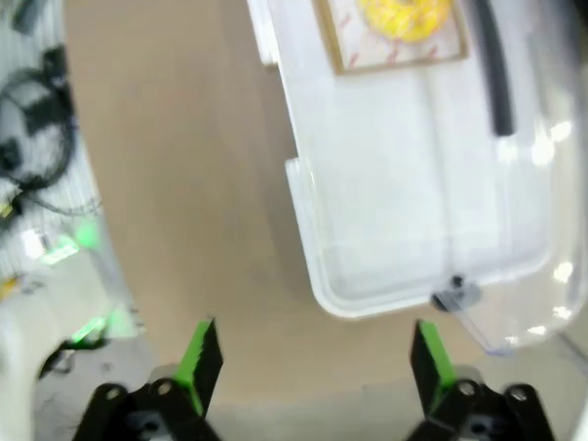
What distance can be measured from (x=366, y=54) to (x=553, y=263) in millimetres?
359

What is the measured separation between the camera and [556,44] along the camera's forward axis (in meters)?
0.300

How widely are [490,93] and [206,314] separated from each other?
15.24 inches

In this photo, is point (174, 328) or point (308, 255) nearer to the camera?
point (308, 255)

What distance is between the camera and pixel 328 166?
1.195 feet

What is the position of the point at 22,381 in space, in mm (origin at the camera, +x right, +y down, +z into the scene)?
(-346, 200, 319)

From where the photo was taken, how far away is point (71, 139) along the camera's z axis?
517mm

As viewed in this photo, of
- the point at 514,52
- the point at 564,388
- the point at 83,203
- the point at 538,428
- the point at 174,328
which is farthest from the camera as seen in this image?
the point at 564,388

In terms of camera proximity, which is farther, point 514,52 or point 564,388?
point 564,388

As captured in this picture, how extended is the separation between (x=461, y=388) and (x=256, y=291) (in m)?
0.339

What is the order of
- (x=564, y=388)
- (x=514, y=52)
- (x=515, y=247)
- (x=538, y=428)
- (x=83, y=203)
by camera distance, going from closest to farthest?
(x=538, y=428)
(x=514, y=52)
(x=515, y=247)
(x=83, y=203)
(x=564, y=388)

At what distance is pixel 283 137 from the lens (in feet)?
1.204

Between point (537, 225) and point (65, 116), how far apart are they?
2.380 feet

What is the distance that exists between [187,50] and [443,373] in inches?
15.01

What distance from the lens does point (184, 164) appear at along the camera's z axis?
0.380 metres

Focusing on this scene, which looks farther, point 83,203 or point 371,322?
point 83,203

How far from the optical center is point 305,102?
0.348m

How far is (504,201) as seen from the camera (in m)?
0.361

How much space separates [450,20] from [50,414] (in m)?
2.359

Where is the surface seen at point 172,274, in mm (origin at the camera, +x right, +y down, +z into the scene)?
(-149, 65, 413)

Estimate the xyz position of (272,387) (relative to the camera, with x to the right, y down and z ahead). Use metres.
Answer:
(-0.030, 0.227, 0.444)

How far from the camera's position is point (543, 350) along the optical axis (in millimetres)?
1284

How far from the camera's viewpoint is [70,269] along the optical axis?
1.642 ft
